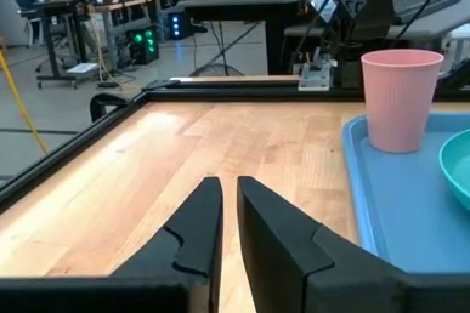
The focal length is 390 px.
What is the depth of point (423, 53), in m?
0.46
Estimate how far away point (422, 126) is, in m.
0.45
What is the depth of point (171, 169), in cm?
49.1
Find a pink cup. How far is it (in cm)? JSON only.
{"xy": [398, 69], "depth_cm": 41.5}
